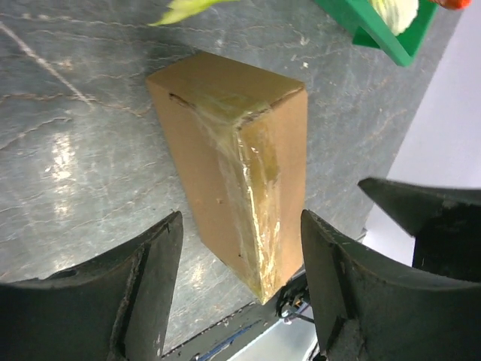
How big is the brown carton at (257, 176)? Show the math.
Real span ≈ 18.7 cm
Opposite edges: (215, 56), (292, 274)
Apparent span = √((292 - 215)² + (274 - 56)²) = 231 px
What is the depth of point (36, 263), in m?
0.190
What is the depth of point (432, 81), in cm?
65.9
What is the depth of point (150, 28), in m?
0.177
